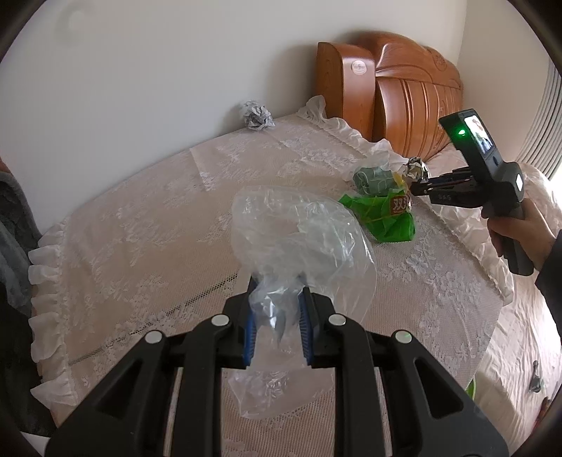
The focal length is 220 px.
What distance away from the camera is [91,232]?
261mm

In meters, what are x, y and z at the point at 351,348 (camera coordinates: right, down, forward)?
(0.025, 0.040, 0.062)

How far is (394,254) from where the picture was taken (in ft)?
0.789

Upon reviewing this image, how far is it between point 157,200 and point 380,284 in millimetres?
329

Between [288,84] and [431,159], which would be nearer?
[288,84]

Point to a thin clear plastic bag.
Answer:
(299, 239)

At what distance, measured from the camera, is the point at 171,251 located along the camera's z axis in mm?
245

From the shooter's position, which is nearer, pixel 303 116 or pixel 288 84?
pixel 288 84

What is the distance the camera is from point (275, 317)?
0.095 m

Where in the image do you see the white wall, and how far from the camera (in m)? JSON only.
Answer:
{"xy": [158, 88], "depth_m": 0.279}

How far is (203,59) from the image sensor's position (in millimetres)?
288

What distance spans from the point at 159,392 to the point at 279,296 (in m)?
0.068

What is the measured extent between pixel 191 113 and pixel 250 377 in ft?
1.401

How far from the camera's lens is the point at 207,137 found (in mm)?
407

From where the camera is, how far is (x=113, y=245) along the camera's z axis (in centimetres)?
24.8

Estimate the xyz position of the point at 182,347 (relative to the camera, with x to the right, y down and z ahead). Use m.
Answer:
(-0.036, 0.045, 0.068)

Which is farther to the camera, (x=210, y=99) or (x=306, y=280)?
(x=210, y=99)

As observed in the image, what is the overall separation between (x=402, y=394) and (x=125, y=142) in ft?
1.517

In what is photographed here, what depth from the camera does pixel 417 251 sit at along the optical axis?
241 millimetres
